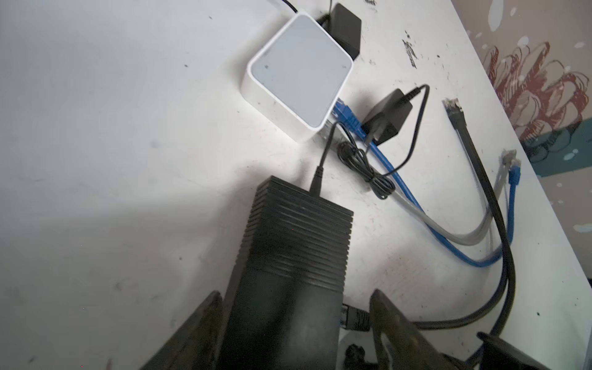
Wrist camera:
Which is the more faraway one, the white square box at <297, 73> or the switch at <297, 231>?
the white square box

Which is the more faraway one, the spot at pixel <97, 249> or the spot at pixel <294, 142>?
the spot at pixel <294, 142>

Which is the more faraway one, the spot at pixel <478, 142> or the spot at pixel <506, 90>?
the spot at pixel <506, 90>

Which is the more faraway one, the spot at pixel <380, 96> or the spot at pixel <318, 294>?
the spot at pixel <380, 96>

